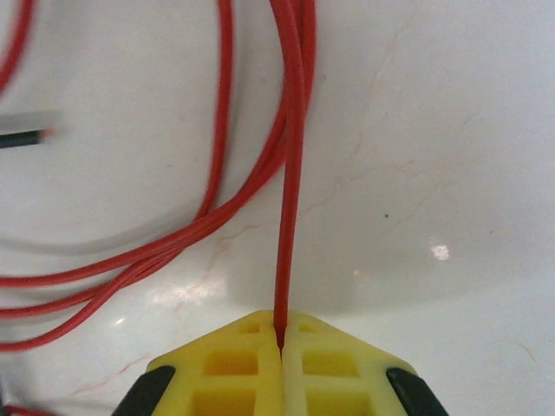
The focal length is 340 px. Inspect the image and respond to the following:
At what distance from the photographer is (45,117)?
8.3 centimetres

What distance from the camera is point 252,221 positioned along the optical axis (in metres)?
0.090

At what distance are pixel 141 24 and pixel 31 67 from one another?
2.9 cm

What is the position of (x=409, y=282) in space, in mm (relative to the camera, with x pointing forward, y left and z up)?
(93, -37, -20)

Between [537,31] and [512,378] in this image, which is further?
[512,378]

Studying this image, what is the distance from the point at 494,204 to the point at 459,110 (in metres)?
0.026

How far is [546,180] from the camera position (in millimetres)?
81

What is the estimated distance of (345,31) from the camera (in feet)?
0.238

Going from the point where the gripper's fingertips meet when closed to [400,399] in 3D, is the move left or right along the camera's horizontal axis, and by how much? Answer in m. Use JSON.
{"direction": "right", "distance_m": 0.019}

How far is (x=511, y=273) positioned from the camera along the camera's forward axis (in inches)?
3.55

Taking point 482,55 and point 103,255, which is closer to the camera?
point 482,55

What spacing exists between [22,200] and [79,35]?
0.047 m

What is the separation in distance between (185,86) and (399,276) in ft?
0.241

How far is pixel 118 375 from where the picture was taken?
0.368 feet

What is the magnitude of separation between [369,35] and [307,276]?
0.201 feet

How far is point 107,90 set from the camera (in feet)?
0.263

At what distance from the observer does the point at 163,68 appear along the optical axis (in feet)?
0.254

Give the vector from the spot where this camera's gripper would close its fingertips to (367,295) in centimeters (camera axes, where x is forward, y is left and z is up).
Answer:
(0.1, -2.4, 0.9)

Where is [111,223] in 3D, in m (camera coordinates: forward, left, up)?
(0.092, 0.045, -0.004)

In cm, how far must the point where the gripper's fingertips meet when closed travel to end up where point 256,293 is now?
1.2

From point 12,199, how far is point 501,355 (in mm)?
146

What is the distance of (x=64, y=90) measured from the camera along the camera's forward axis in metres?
0.081

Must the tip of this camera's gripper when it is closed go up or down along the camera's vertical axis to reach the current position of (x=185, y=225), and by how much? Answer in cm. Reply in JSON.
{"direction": "up", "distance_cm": 2.9}

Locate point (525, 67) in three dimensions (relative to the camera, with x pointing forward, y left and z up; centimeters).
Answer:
(7.3, -5.4, 3.0)

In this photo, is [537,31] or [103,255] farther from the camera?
[103,255]
